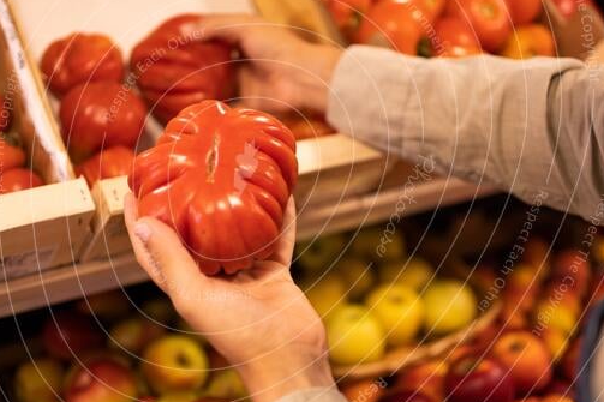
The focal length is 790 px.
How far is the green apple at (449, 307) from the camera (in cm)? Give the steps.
Opposite edges: (443, 278), (443, 335)
Real size ≈ 7.7 cm
Size in the image = 335 - 278 = 57 px
Depth = focal length × real size / size in the image = 790 × 7.7 / 57 = 106.7 cm
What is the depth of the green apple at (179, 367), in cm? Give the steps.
Opposite edges: (142, 363), (209, 363)
Real size ≈ 8.1 cm
Size in the image = 209 - 142 = 67 px
Depth = focal length × real size / size in the image = 790 × 8.1 / 67 = 95.5 cm
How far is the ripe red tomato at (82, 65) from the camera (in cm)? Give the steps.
Opposite edges: (41, 72), (121, 50)
Real size ≈ 10.0 cm
Size in the image = √((121 - 41)² + (72 - 50)²) = 83 px
Depth = focal length × real size / size in the image = 790 × 10.0 / 83 = 95.2 cm
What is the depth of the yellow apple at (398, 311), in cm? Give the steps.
Opposite edges: (381, 285), (414, 340)
Real size ≈ 8.4 cm
Size in the image = √((414 - 381)² + (340 - 285)²) = 64 px
Depth = focal length × real size / size in the image = 790 × 8.4 / 64 = 103.7 cm
